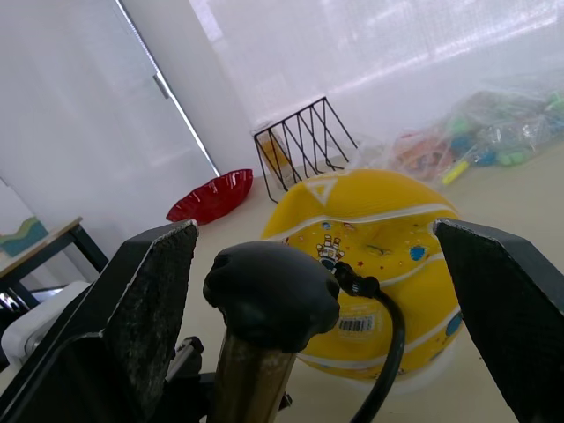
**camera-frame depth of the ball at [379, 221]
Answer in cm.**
24.7

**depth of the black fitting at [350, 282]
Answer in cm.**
25.5

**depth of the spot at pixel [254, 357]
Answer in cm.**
8.4

